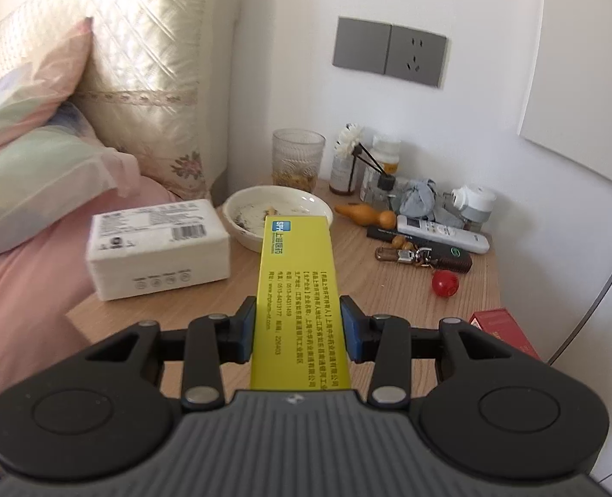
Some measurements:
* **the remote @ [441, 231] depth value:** 42.8 centimeters
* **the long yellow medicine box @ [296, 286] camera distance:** 13.3 centimeters
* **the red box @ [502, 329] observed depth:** 27.5 centimeters
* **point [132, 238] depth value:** 26.3 centimeters
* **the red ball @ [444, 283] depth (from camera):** 33.2 centimeters
